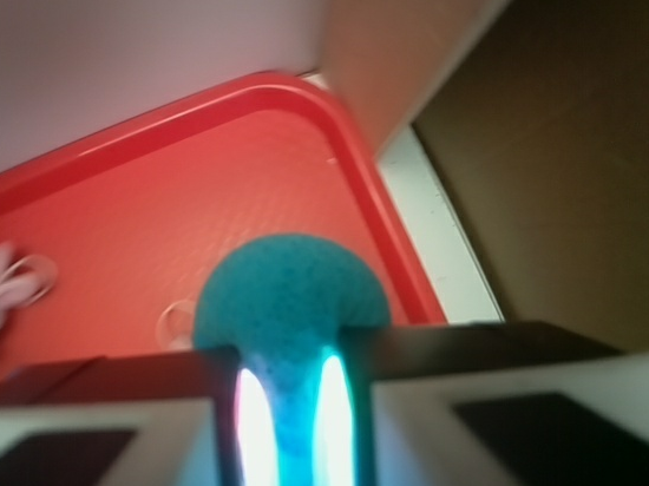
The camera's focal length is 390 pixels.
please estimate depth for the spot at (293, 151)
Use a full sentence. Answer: The z-distance from the camera to the spot at (293, 151) is 29.1 cm.
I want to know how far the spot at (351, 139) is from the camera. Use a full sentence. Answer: In this image, the depth of the spot at (351, 139) is roughly 28.1 cm.
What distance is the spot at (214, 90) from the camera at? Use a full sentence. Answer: Judging by eye, the spot at (214, 90) is 27.8 cm from the camera.
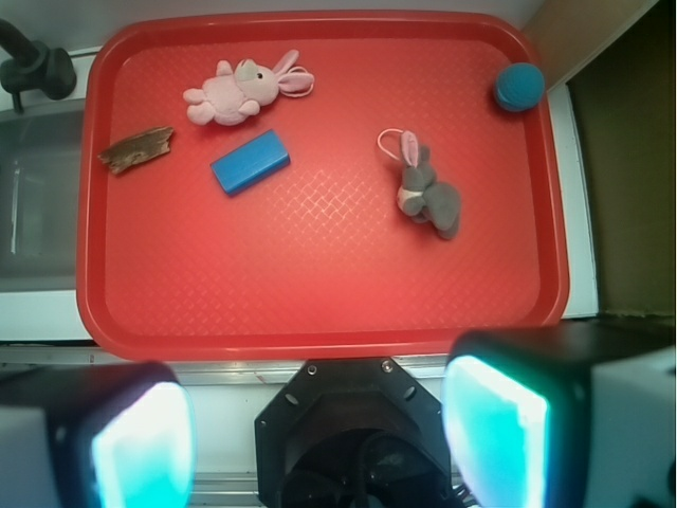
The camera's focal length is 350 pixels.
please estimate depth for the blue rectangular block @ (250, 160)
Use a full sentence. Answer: The z-distance from the camera to the blue rectangular block @ (250, 160) is 30.9 cm.
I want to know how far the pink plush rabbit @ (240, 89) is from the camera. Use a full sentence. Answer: In this image, the depth of the pink plush rabbit @ (240, 89) is roughly 30.6 cm.
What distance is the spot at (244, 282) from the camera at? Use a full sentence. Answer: Judging by eye, the spot at (244, 282) is 31.0 cm from the camera.
